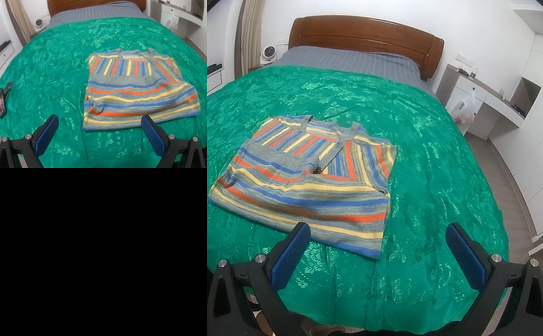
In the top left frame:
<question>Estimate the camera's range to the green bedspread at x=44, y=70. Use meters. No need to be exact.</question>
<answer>0.39</answer>
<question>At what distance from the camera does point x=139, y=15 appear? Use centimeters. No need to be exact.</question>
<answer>92</answer>
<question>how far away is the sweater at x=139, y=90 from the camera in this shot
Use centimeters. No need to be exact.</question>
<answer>27</answer>
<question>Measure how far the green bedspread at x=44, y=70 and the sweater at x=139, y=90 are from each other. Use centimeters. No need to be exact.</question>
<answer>40</answer>
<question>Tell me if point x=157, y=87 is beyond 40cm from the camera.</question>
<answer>No.</answer>
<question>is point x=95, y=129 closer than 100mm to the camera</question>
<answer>No.</answer>
